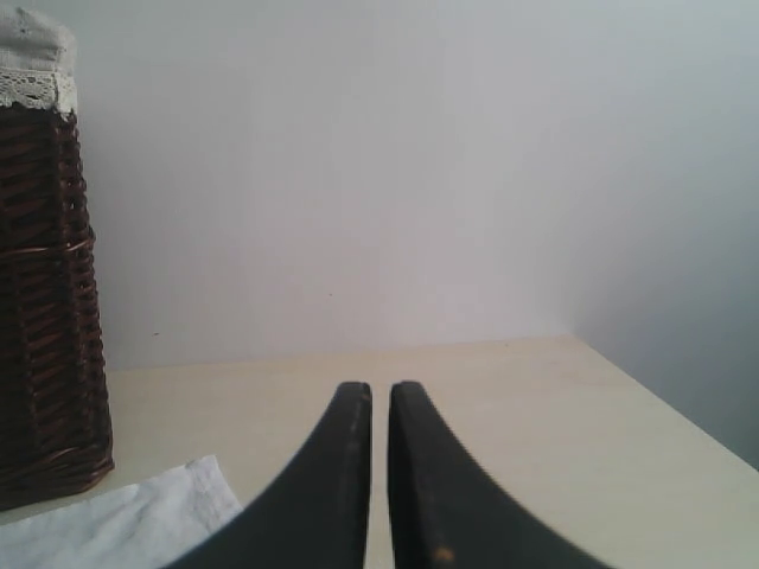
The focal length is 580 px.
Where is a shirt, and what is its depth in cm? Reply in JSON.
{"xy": [120, 522], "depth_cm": 46.8}
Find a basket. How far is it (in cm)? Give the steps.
Position in the image: (42, 298)
Opposite edges: (56, 23), (56, 497)
Size in pixels = 497 - 23 = 474 px
Actual size ≈ 37.6 cm
Distance = focal length × actual size / size in pixels = 580 × 37.6 / 474 = 46.0 cm
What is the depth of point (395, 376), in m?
0.72
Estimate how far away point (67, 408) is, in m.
0.49
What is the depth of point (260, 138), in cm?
67.0
